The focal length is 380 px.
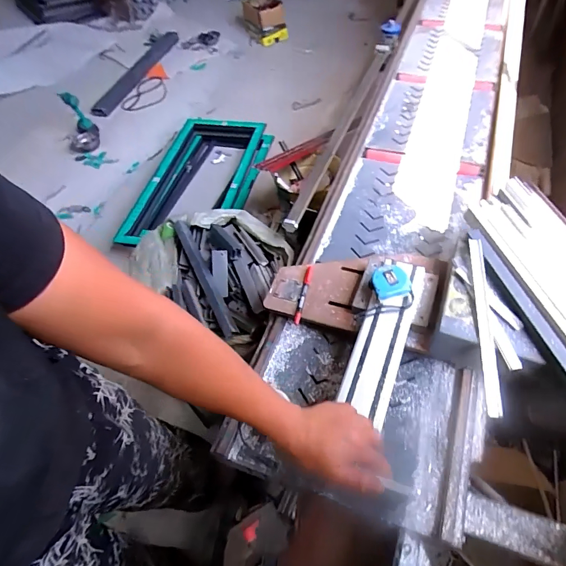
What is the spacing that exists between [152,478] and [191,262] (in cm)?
51.0

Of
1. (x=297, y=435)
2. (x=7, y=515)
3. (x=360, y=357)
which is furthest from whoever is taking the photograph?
(x=360, y=357)

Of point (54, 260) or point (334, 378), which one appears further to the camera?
point (334, 378)

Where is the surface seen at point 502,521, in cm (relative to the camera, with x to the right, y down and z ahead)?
(34.0, 37.1, 56.7)

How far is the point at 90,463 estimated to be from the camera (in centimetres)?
46.3

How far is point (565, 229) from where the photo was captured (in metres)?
0.68

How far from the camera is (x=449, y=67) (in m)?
1.34

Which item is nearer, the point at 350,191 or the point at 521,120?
the point at 350,191

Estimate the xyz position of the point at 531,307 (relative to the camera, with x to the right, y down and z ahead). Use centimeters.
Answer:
(40.4, 3.9, 60.2)

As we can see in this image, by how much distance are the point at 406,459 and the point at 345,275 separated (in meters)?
0.36

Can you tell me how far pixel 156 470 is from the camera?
2.189 ft

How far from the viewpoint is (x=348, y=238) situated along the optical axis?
2.984ft

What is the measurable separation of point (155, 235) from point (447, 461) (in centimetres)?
90.7

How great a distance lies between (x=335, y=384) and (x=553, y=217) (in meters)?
0.52

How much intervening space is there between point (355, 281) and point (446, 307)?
0.19m

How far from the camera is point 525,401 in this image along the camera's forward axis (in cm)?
66.2

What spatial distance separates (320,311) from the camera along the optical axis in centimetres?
74.6

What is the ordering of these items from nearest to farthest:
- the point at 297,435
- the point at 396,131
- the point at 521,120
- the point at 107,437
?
the point at 297,435
the point at 107,437
the point at 396,131
the point at 521,120

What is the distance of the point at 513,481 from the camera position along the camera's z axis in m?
0.95

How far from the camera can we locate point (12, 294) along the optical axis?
0.814 ft

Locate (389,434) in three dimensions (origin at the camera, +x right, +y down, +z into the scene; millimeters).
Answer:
(183, 259, 640)

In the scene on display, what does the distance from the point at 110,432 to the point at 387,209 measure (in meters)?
0.76

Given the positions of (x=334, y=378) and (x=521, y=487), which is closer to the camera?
(x=334, y=378)
